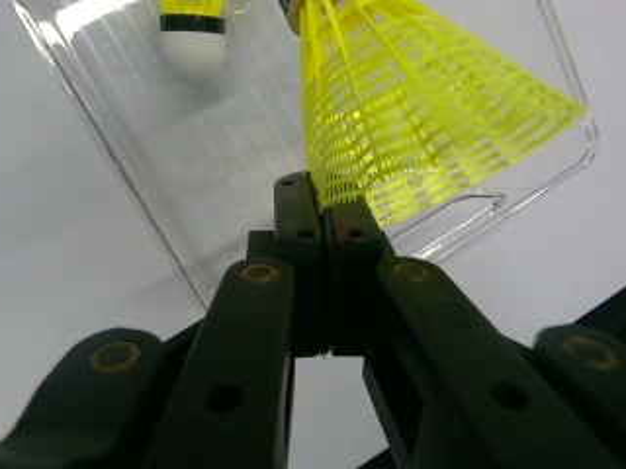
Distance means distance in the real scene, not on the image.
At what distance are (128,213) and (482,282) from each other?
0.194 metres

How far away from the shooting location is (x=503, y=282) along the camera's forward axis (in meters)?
0.252

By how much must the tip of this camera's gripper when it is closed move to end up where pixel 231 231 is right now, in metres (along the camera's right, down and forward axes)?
(-0.038, 0.003, 0.097)

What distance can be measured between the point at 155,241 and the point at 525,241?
0.205 m

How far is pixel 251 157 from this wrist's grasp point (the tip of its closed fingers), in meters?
0.105

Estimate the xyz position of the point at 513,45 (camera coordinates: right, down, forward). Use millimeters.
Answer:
(109, -103, 236)

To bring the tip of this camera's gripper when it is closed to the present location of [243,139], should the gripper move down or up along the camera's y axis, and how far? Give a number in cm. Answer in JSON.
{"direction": "up", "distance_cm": 4.1}

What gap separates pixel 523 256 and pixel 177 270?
7.69 inches

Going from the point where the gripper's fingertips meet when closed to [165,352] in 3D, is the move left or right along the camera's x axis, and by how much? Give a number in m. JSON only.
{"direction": "left", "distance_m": 0.021}

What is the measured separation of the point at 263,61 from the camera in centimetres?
20.0

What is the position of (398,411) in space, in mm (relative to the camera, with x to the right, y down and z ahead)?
(15, 32, 76)

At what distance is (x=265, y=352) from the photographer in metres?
0.060

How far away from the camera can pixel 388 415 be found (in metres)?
0.079

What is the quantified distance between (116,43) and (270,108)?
0.073 meters

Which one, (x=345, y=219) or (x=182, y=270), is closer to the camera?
(x=345, y=219)

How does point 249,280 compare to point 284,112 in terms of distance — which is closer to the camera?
point 249,280

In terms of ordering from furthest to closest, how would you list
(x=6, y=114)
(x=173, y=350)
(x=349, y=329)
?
(x=6, y=114) → (x=349, y=329) → (x=173, y=350)

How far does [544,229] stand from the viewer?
0.256 metres

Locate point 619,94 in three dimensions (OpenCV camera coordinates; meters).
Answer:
(0.181, -0.083, 0.260)

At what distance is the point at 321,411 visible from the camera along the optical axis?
229mm

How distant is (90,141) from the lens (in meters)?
0.183

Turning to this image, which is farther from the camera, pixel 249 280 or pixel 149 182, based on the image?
pixel 149 182

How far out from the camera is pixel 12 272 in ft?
0.589

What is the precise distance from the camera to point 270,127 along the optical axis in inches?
8.05

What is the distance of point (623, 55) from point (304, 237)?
0.883 ft

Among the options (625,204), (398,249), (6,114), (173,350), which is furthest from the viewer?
(625,204)

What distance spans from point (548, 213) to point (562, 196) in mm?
14
